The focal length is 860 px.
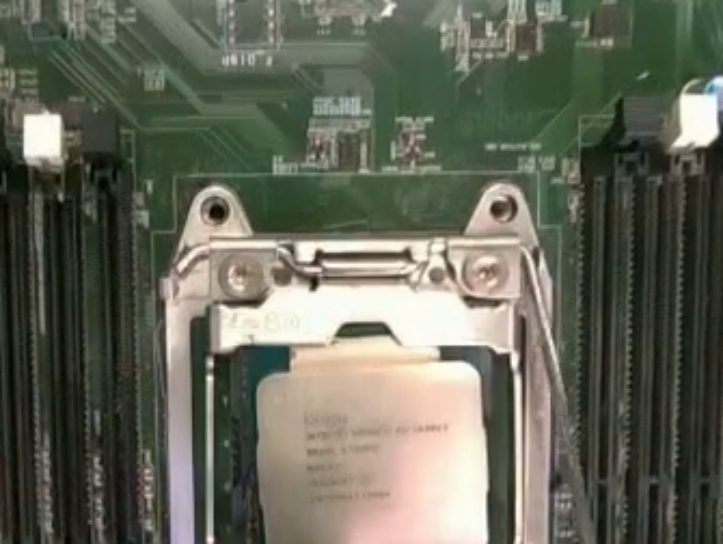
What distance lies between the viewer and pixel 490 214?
17.3cm

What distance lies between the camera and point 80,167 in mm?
153

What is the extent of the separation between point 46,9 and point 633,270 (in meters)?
0.126

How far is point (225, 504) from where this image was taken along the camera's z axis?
166 mm

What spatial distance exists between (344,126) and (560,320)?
57 millimetres

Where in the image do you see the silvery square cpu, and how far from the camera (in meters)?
[376, 463], 0.165 meters

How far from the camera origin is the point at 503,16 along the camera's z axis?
0.570ft

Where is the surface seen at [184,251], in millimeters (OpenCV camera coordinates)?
(-35, -4, 164)

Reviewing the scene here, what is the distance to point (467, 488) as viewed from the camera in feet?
0.552

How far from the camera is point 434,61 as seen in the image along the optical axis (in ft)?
0.565

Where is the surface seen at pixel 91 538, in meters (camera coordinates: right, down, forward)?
(-0.054, 0.054, 0.165)

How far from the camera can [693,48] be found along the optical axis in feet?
0.587

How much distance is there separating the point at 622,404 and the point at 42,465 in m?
0.117

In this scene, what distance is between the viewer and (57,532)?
0.537 ft

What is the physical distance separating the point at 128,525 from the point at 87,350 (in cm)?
3.6
